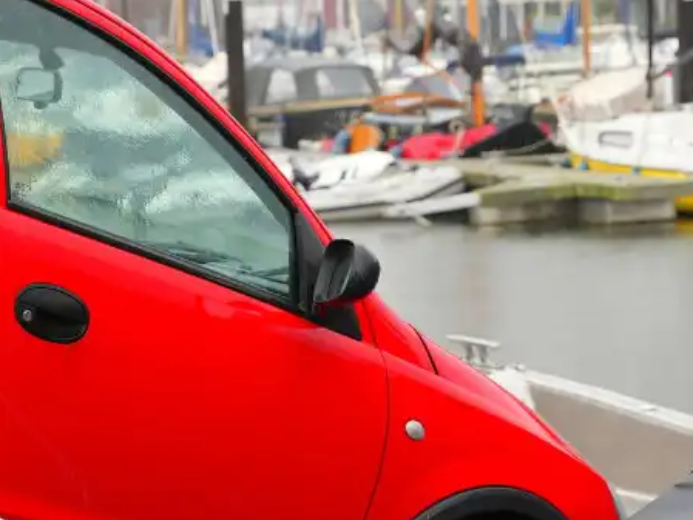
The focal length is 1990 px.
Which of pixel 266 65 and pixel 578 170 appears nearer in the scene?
pixel 578 170

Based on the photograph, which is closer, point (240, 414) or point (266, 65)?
point (240, 414)

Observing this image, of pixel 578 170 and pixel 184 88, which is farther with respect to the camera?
pixel 578 170

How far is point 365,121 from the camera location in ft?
135

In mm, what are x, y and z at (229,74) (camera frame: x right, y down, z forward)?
(-1798, -2835, 30509)

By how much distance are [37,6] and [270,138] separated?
136 ft

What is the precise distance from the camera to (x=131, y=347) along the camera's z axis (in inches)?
163

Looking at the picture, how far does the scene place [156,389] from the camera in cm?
420

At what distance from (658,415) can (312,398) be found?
5486 mm

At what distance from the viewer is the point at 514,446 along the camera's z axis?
16.4ft

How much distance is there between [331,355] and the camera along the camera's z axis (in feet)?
14.8

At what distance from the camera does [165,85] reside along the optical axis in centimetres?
448

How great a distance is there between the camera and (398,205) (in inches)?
1168

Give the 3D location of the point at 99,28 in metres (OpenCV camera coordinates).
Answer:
(-0.55, -0.51, 4.40)

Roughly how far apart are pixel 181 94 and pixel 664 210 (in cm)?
2489

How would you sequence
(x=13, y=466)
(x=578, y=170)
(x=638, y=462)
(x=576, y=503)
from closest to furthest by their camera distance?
(x=13, y=466), (x=576, y=503), (x=638, y=462), (x=578, y=170)

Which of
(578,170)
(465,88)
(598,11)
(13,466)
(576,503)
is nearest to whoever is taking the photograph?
(13,466)

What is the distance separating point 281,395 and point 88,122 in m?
0.74

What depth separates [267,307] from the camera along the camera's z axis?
14.6 ft

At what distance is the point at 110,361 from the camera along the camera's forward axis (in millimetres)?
4115

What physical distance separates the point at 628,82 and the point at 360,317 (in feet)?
107

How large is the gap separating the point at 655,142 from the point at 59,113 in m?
26.7

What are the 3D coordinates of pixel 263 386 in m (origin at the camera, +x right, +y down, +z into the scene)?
(-0.18, 0.28, 4.39)
